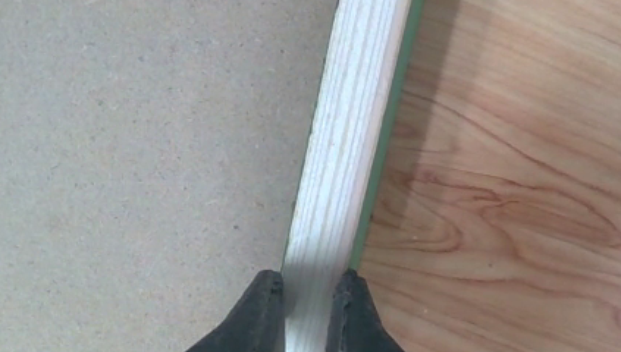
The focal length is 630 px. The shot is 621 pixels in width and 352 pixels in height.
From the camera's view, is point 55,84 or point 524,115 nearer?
point 524,115

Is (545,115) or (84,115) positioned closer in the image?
(545,115)

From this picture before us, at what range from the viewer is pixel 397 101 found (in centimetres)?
15.1

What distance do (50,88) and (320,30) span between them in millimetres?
73

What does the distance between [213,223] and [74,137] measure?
4.4cm

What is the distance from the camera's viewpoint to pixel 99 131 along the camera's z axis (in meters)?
0.17

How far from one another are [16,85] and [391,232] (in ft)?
0.35

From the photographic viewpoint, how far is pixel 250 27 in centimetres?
15.6

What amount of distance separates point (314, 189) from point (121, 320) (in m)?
0.07

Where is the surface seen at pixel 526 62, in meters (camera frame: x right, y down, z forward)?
(0.049, -0.026, 0.143)

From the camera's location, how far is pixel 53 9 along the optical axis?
0.542ft

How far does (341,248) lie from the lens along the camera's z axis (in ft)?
0.46

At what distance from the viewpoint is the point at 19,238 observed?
0.18 meters

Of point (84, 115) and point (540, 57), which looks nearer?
point (540, 57)

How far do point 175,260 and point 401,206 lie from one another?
0.06 m

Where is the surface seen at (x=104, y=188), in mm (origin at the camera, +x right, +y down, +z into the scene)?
(-55, 4, 169)

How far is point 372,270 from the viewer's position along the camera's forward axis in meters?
0.16

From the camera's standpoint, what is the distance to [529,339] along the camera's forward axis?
153mm

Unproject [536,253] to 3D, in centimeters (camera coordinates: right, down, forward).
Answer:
(5.5, 1.9, 14.9)

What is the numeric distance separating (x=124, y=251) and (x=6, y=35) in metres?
0.06

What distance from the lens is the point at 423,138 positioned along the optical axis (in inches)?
5.99
